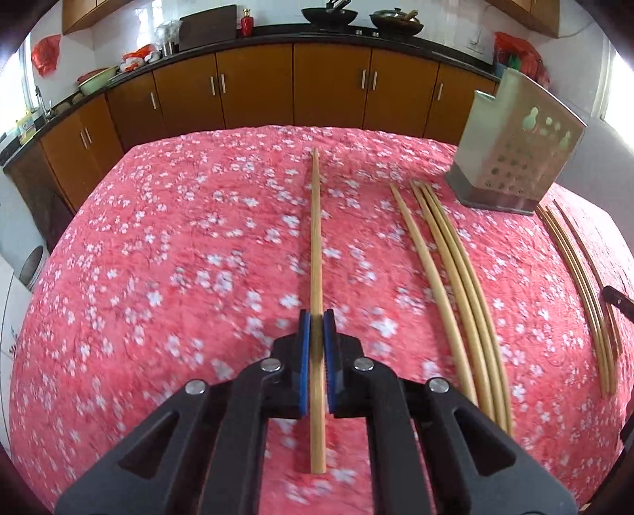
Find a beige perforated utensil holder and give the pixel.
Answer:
[515, 159]

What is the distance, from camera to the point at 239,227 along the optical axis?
0.171m

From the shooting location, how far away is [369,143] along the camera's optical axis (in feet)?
0.858

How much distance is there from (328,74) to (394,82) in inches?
13.42

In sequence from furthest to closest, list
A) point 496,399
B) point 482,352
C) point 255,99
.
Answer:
point 255,99
point 482,352
point 496,399

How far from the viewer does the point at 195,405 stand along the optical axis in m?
0.050

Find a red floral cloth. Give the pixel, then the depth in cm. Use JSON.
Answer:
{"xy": [159, 277], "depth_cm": 14.1}

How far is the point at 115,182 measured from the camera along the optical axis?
216mm

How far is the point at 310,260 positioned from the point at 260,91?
121.2 cm

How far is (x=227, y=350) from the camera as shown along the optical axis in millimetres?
117

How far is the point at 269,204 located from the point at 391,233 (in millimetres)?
97

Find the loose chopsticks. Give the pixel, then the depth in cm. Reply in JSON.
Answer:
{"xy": [460, 285], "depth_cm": 14.1}

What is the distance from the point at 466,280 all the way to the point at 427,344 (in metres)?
0.056

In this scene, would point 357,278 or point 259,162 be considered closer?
point 357,278

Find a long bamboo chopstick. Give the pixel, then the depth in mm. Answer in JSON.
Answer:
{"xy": [315, 238], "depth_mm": 161}

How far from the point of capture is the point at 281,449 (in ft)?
0.286

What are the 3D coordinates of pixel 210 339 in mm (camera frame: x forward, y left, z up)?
(120, 58, -44)

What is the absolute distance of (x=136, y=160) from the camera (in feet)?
0.806

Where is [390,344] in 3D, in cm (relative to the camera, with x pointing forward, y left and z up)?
(12.3, -4.1, -4.6)

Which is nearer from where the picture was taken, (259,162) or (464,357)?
(464,357)

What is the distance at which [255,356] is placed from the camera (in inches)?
4.58
